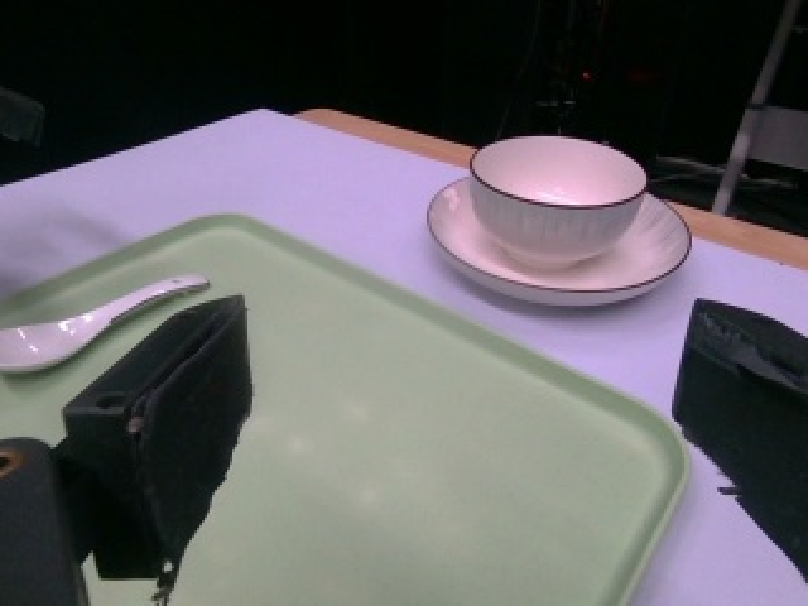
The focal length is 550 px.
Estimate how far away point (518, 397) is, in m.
0.288
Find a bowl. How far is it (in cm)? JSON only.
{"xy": [556, 185], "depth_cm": 39.8}
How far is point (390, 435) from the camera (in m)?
0.268
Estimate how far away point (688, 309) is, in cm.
35.5
